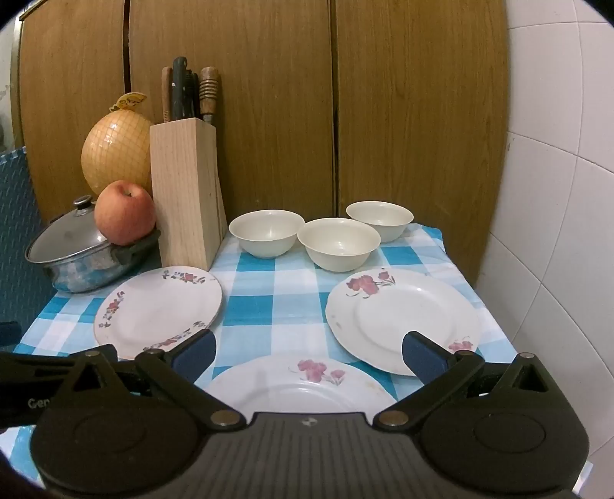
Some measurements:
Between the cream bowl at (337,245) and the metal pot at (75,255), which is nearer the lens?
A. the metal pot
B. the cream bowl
A
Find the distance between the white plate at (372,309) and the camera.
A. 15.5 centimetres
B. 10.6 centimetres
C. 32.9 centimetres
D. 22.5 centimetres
C
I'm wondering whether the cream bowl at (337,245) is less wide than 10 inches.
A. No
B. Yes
B
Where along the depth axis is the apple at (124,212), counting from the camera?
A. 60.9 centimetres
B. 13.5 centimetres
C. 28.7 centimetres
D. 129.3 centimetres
C
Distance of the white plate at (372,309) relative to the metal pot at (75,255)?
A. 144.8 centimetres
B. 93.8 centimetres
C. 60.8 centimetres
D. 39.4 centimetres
D
